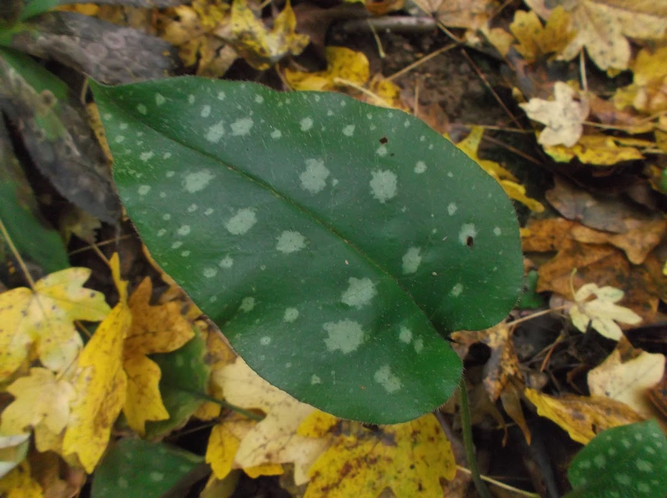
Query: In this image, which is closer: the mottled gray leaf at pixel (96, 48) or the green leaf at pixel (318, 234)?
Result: Measured from the camera, the closer of the mottled gray leaf at pixel (96, 48) and the green leaf at pixel (318, 234) is the green leaf.
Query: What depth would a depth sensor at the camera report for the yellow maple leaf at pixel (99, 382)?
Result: The distance between the camera and the yellow maple leaf at pixel (99, 382) comes out to 6.4 inches.
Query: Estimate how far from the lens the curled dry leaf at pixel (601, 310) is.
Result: In camera coordinates, the curled dry leaf at pixel (601, 310) has a depth of 6.9 inches.
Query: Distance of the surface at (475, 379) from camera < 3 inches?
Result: nope
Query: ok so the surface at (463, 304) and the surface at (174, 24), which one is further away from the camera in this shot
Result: Comparing how far the surface at (463, 304) and the surface at (174, 24) are from the camera, the farther is the surface at (174, 24).
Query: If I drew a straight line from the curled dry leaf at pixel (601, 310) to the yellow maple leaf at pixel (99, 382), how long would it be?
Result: The yellow maple leaf at pixel (99, 382) lies at a distance from the curled dry leaf at pixel (601, 310) of about 5.4 inches.
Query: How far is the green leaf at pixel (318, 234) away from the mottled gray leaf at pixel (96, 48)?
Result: The vector from the green leaf at pixel (318, 234) to the mottled gray leaf at pixel (96, 48) has a length of 3.8 inches.
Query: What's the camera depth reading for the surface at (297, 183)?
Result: From the viewpoint of this photo, the surface at (297, 183) is 5.1 inches away.
